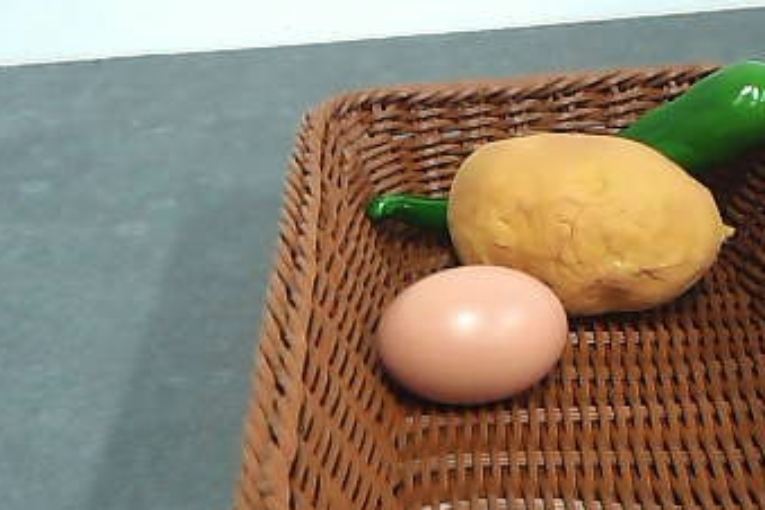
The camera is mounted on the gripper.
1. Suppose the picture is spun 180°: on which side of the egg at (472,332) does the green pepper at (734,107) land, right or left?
Left.
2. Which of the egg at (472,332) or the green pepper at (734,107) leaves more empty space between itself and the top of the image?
The egg.
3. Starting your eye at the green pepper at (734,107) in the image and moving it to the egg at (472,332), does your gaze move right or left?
Left.
